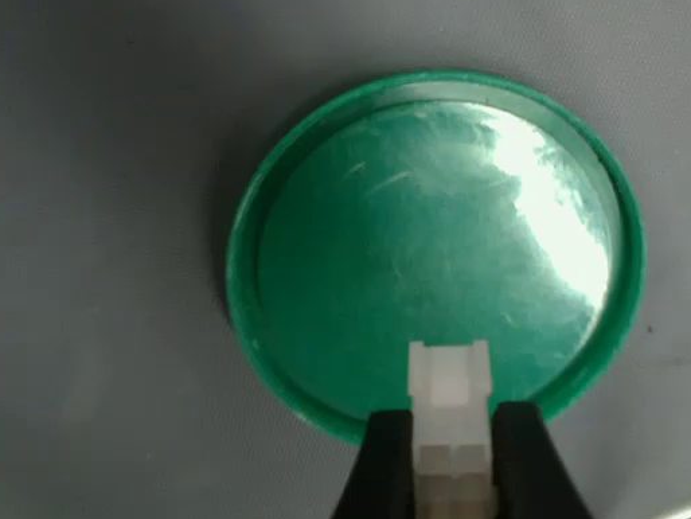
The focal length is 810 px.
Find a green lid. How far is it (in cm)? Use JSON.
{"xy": [438, 206], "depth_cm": 16.4}
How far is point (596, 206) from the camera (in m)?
0.165
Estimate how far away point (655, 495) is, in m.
0.199
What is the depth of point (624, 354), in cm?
18.3
